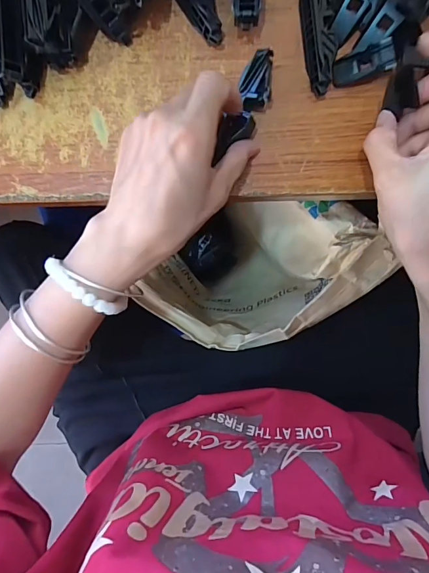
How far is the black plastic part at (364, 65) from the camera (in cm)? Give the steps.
Endpoints: (332, 78), (395, 54)
True span ≈ 4.7 cm
Span in pixels = √((395 - 332)² + (78 - 54)²) = 67 px
Focal length ≈ 370 px
Depth = focal length × true span / span in pixels = 370 × 4.7 / 67 = 26.0 cm
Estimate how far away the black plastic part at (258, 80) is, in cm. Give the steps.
Endpoints: (257, 50), (253, 111)
True span ≈ 4.3 cm
Span in pixels = √((257 - 253)² + (111 - 50)²) = 61 px
Depth = focal length × true span / span in pixels = 370 × 4.3 / 61 = 26.1 cm
